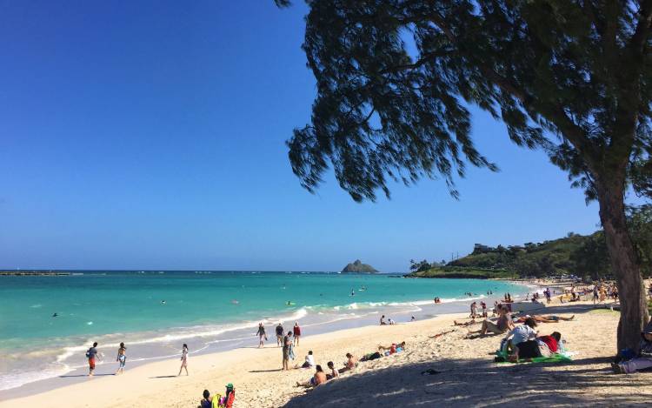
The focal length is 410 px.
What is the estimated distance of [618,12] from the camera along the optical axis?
4984mm

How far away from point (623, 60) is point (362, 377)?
26.4 ft

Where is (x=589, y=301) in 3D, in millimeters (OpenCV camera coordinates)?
(22016, 8125, 34000)

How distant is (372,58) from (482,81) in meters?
1.88

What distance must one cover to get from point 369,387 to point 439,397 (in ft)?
7.23

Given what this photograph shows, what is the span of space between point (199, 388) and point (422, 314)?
87.2 ft

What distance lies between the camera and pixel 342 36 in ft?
22.2

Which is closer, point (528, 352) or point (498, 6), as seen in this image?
point (498, 6)

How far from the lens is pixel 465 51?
617 cm

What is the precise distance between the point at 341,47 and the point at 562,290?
7129 cm

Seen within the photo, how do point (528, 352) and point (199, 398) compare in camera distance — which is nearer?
point (528, 352)

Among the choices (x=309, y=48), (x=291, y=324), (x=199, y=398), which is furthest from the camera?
(x=291, y=324)

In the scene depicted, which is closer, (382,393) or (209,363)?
(382,393)

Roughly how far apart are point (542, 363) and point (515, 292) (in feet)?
222

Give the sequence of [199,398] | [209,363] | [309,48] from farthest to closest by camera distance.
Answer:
[209,363], [199,398], [309,48]

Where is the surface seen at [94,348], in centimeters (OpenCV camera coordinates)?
(-873, 544, 1535)

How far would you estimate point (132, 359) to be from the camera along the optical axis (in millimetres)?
18188

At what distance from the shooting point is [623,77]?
15.4ft

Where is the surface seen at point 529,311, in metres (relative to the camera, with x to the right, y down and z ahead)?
(11.38, 6.02, 22.75)

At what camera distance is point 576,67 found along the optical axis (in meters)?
5.64

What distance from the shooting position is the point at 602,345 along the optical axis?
9664 millimetres

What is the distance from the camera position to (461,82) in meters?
6.93

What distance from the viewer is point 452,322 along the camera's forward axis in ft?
89.2
